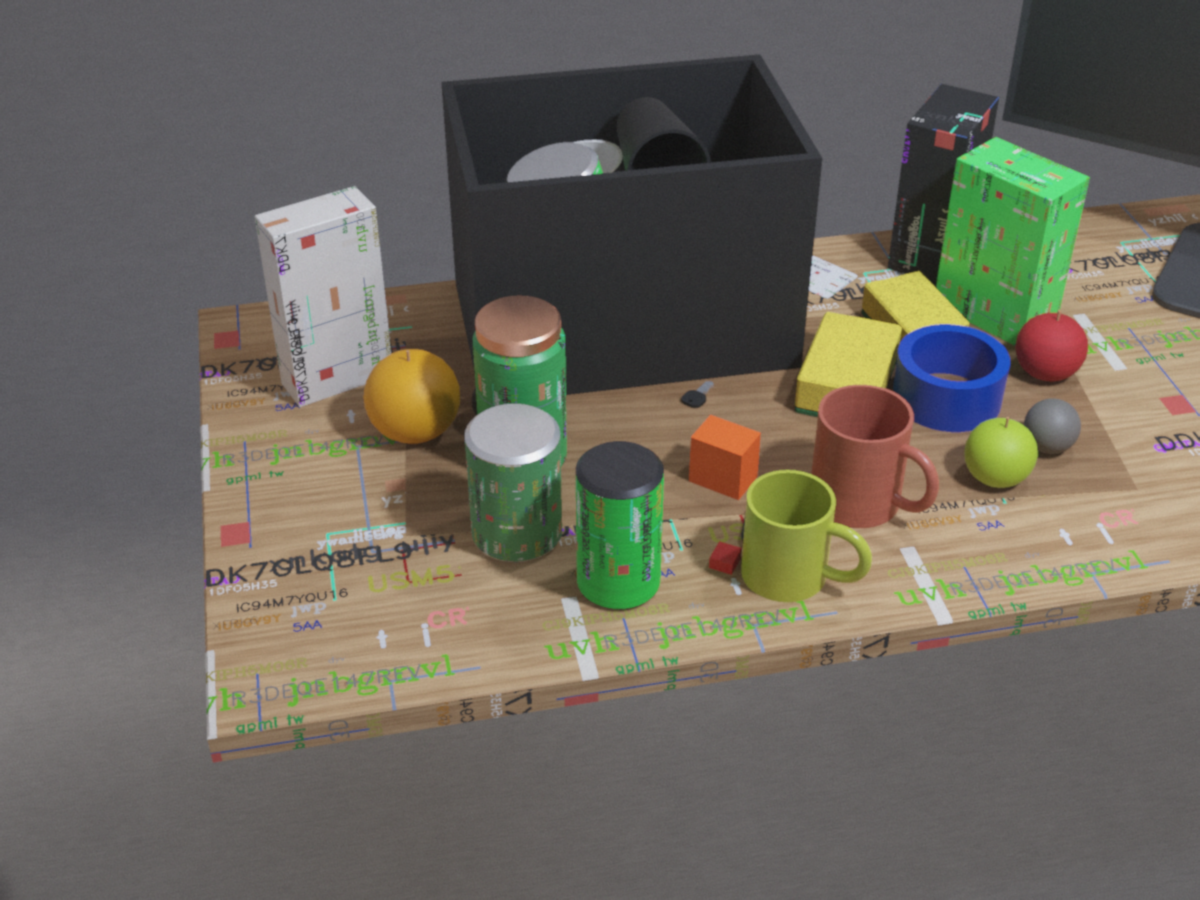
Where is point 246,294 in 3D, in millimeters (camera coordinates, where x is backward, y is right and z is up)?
(-3029, -678, 298)

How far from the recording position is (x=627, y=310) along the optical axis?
1391mm

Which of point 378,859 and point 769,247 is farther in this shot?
point 378,859

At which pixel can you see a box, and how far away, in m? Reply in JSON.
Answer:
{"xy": [933, 173], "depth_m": 1.511}

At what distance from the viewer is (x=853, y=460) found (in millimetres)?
1255

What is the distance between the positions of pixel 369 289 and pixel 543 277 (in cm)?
16.0

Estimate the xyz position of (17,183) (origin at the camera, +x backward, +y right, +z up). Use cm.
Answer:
(-335.3, -123.7, 56.6)

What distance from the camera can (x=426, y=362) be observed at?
1351mm

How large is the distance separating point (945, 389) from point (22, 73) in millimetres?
3028

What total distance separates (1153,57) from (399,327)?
0.76 meters

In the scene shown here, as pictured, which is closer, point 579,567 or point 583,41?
point 579,567

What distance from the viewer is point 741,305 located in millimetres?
1411

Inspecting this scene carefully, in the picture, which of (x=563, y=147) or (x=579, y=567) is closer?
(x=579, y=567)

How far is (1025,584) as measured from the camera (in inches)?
49.17

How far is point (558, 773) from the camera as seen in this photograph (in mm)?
2138

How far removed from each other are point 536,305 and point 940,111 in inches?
19.07

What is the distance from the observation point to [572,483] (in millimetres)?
1343

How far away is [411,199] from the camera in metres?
3.30

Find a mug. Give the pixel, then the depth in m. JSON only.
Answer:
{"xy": [794, 550], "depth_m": 1.198}
